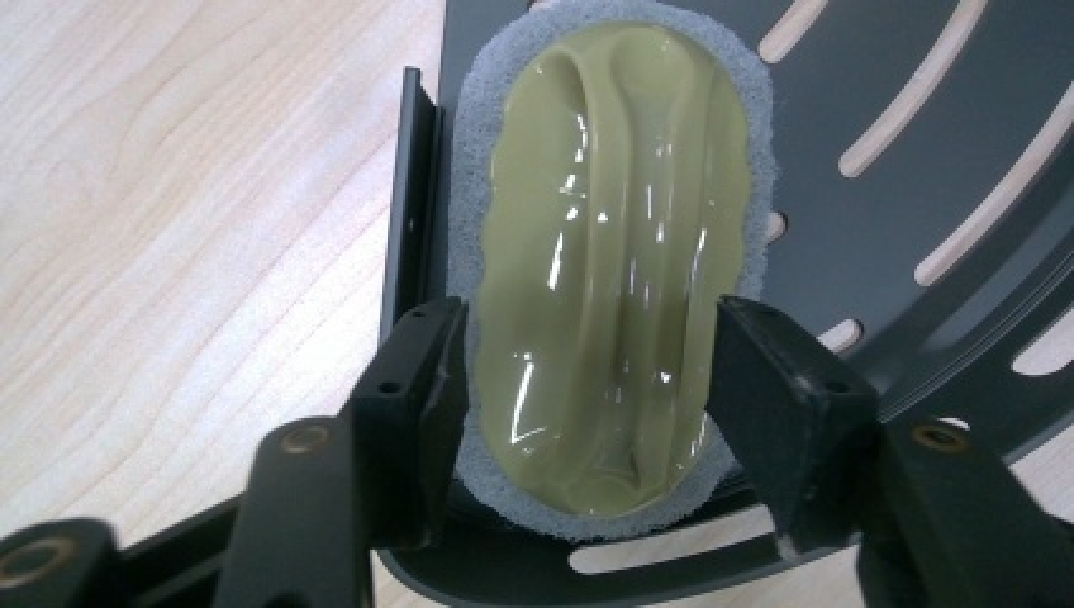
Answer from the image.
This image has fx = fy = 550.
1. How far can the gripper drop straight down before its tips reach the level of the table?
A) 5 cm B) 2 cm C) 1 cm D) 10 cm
A)
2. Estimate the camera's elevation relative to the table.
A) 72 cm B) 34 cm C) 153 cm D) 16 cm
D)
